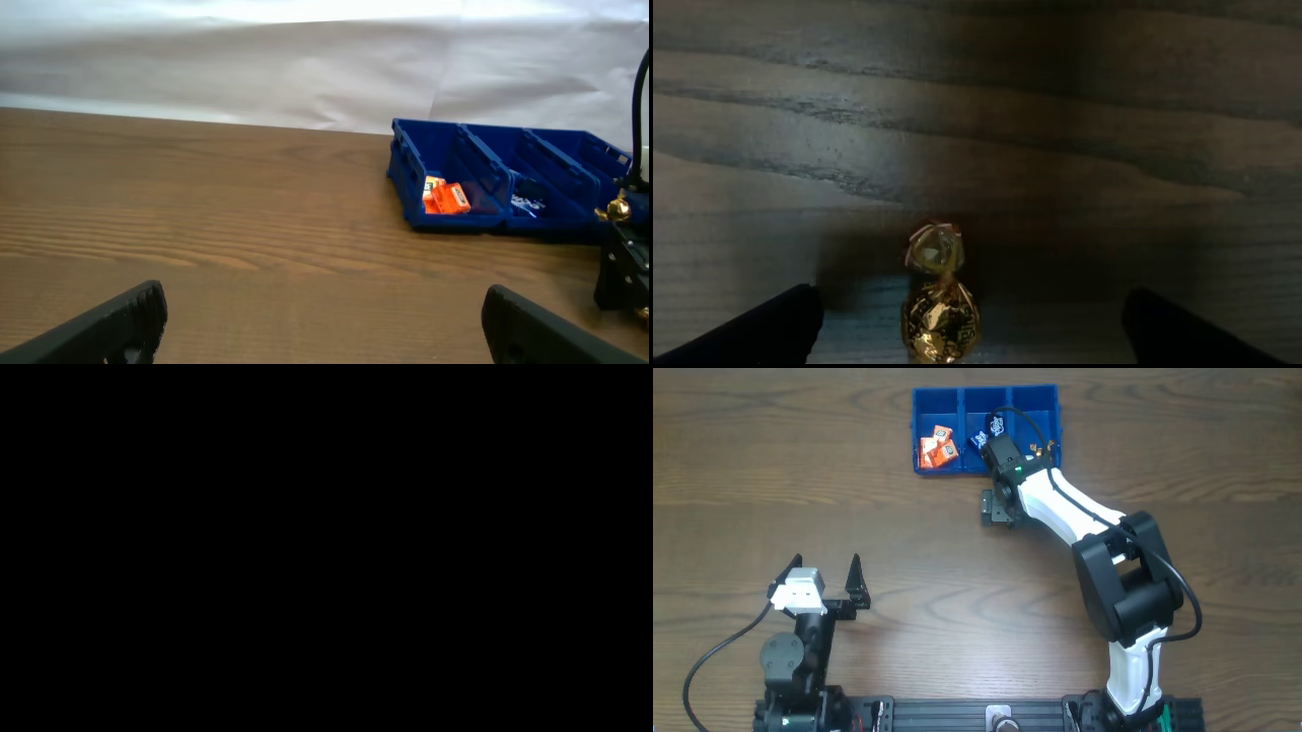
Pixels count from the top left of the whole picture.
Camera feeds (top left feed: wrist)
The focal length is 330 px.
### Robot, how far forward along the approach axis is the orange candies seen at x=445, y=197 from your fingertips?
0.280 m

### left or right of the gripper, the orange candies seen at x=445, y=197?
right

